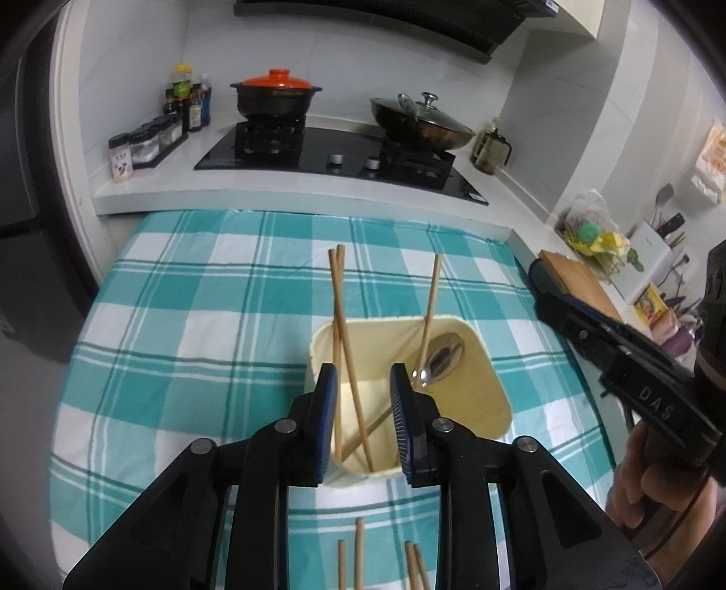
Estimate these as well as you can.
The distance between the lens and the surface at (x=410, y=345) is 28.0 cm.
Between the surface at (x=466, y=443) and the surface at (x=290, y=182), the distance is 55.9 cm.
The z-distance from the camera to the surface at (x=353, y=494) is 24.0 cm.
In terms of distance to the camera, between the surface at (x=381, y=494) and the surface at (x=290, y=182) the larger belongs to the surface at (x=290, y=182).
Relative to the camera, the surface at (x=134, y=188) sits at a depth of 41.8 cm.
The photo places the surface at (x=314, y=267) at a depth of 44.9 cm.
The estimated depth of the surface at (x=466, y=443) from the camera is 7.1 cm.
